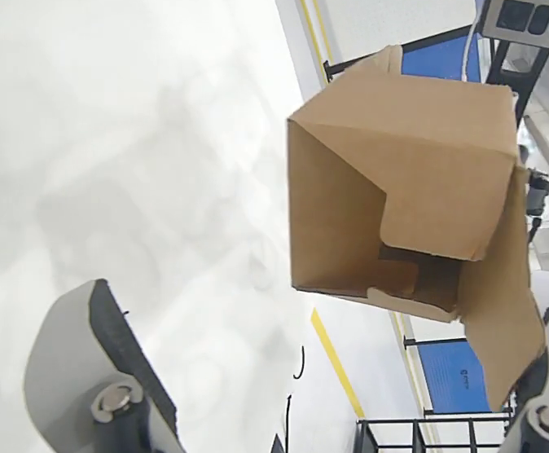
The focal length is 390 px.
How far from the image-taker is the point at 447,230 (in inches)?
5.35

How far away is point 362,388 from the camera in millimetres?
2549

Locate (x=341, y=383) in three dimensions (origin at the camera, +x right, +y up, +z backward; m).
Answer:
(0.392, -0.937, -2.218)

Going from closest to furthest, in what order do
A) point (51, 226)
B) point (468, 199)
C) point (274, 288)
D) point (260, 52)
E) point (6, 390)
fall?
point (468, 199) → point (6, 390) → point (51, 226) → point (274, 288) → point (260, 52)

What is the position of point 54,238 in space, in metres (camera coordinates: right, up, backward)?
(-0.119, -0.007, -0.232)

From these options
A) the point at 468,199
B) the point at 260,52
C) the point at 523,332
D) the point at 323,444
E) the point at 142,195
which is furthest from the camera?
the point at 323,444

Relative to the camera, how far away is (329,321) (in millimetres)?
2253

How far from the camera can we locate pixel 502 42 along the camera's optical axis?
242 mm

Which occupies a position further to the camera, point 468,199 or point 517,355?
point 468,199

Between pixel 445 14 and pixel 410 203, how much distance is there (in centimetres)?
297.7

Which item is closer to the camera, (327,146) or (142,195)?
(327,146)

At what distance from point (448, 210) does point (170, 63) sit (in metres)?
0.298

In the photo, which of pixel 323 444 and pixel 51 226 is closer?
pixel 51 226

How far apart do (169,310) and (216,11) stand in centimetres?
31.4

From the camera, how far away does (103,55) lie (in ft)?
0.960

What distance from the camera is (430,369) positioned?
4038mm

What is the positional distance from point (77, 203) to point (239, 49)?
307 mm

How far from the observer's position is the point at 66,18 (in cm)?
27.0

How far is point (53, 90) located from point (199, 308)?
0.176 meters

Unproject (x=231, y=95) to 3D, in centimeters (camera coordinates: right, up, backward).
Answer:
(-4.3, 13.5, -44.8)

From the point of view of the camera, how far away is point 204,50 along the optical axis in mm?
413

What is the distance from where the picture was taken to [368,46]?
2.856m

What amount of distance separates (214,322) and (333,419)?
195.6 centimetres
